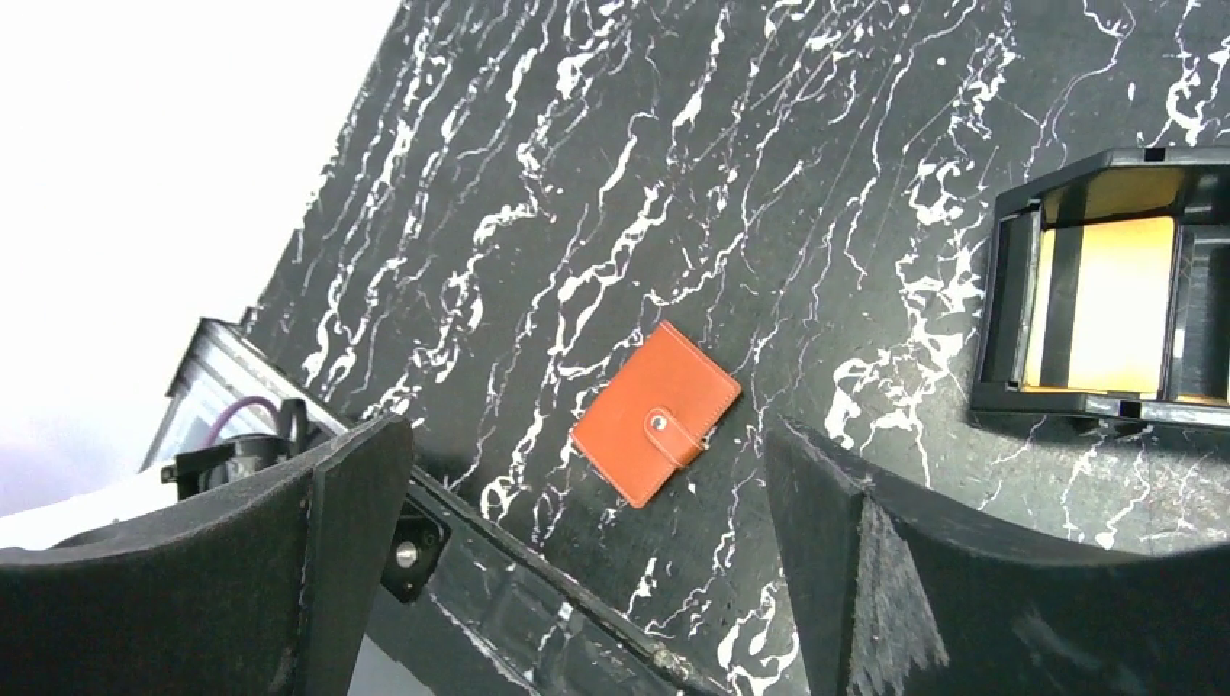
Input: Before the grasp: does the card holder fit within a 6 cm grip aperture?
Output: no
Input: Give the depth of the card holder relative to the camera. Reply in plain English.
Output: The picture puts the card holder at a depth of 41 cm.
